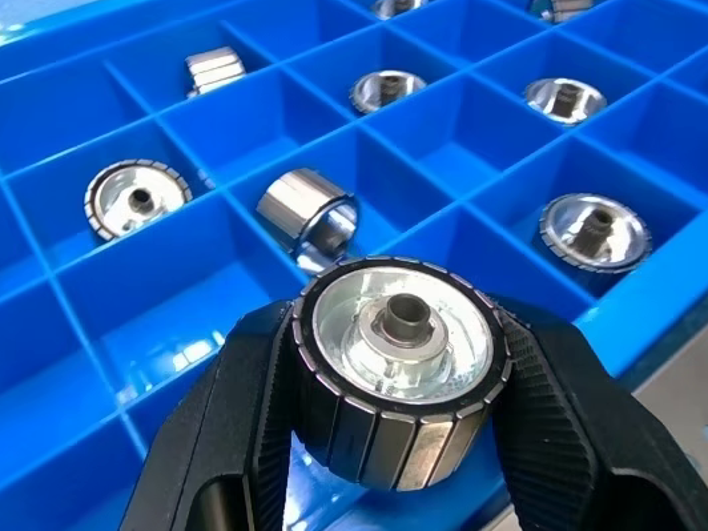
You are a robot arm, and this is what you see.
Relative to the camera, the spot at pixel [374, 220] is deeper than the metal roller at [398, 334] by 12 cm.
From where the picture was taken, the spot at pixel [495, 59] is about 22 cm away.
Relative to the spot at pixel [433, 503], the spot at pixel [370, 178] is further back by 10 cm.
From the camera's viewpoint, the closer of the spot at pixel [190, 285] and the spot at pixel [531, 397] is the spot at pixel [531, 397].
